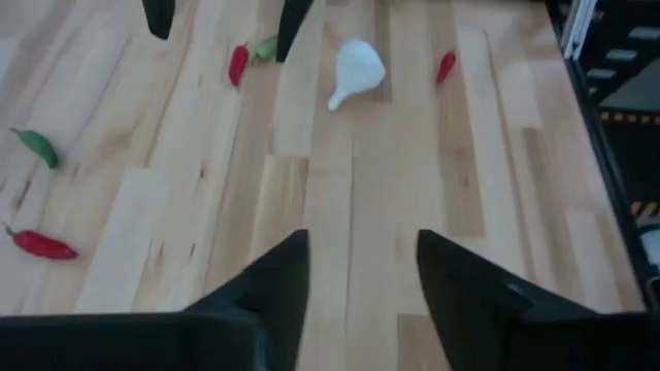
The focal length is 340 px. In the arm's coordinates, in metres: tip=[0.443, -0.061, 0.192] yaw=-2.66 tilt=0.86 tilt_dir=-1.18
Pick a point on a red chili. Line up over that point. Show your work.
Red chili: at (42, 246)
Going straight down, the gripper lands at: (323, 323)
Offset right in the picture ≈ -0.233 m
Offset up in the picture ≈ 0.055 m
Picture right, in the arm's axes = (cos(yaw), sin(yaw)) = (cos(-2.66), sin(-2.66)) = (-0.886, -0.463)
Picture up, in the arm's axes = (-sin(yaw), cos(yaw)) = (0.463, -0.886)
Move = offset right × picture right + offset up × picture up = -0.233 × (-0.886, -0.463) + 0.055 × (0.463, -0.886) = (0.232, 0.059) m
Goal = tip + move = (0.443, -0.061) + (0.232, 0.059) = (0.675, -0.002) m
Distance to move = √(0.232² + 0.059²) = 0.239 m
Lined up already (within 0.02 m)? 0.239 ≥ 0.02, so no
